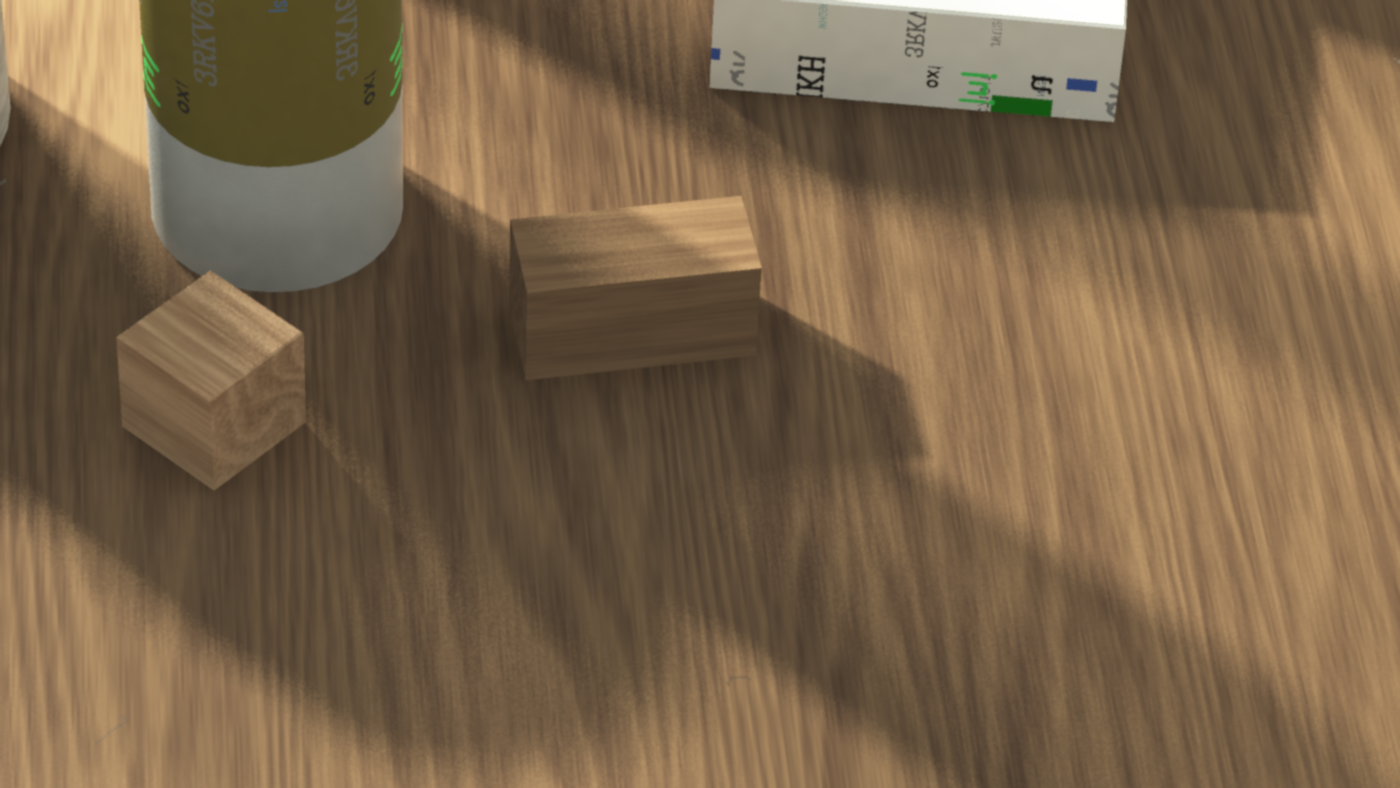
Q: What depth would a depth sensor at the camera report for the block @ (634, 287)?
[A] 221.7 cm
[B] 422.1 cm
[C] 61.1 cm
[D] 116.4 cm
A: [D]
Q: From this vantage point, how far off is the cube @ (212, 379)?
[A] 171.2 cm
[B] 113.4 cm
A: [B]
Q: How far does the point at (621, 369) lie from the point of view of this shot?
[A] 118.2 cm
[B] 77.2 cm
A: [A]
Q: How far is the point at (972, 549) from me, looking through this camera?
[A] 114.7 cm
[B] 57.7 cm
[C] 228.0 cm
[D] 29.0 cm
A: [A]
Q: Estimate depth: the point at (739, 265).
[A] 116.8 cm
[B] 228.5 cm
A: [A]
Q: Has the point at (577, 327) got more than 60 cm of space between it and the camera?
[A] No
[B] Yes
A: [B]
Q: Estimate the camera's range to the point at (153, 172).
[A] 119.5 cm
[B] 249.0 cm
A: [A]
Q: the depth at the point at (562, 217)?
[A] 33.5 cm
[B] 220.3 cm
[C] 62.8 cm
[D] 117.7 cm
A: [D]
